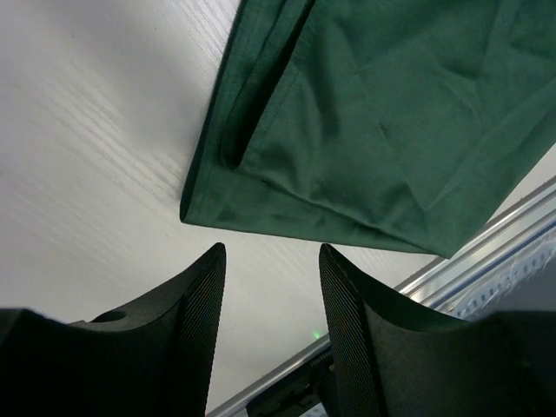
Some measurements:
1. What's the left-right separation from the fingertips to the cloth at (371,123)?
Right by 6.0cm.
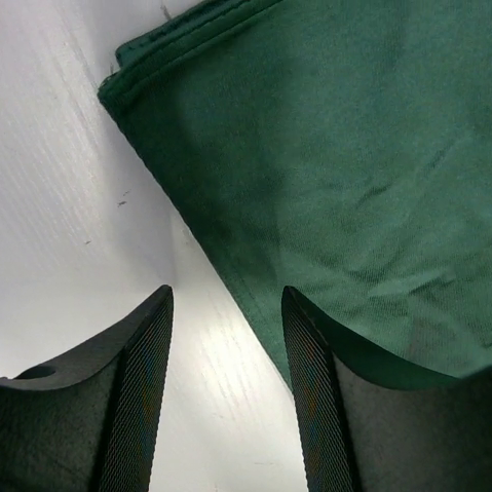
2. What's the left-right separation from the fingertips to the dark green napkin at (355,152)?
Right by 4.2cm.
